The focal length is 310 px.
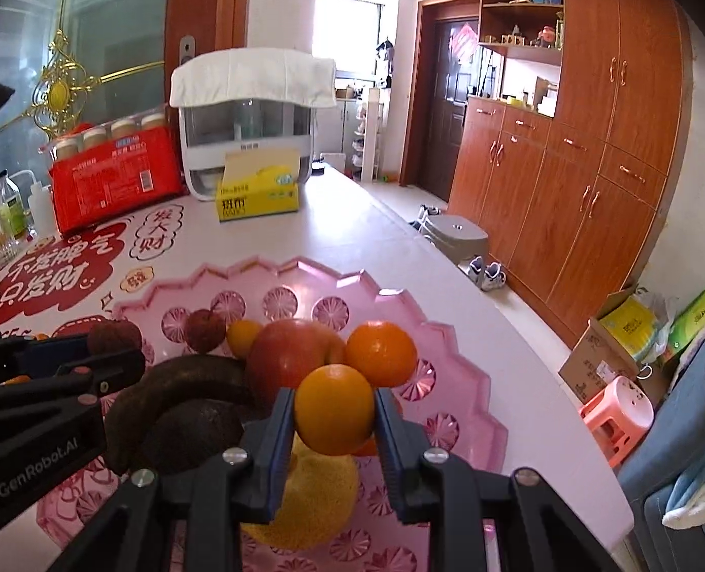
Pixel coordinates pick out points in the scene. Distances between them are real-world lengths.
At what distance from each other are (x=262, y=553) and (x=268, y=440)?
109 mm

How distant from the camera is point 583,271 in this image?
124.3cm

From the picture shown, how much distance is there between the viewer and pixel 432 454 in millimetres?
71

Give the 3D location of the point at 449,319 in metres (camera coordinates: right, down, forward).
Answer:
(0.105, 0.034, 0.321)

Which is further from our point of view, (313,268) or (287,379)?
(313,268)

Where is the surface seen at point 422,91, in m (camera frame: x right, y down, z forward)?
(0.730, -1.991, 2.655)

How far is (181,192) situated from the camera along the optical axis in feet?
1.879

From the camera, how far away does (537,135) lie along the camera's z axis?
4.364ft

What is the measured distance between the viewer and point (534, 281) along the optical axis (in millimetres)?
1559

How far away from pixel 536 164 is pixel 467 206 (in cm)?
63.5

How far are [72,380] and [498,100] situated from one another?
2.097 m

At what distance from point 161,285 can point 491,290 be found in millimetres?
1771

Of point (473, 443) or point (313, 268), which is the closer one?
point (473, 443)

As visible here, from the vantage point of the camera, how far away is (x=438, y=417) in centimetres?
17.0

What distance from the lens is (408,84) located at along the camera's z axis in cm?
262.8

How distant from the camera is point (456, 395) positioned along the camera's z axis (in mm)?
172

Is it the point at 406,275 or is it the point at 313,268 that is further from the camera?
the point at 406,275

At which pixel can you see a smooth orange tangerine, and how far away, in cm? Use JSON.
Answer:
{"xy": [334, 408], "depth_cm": 9.6}
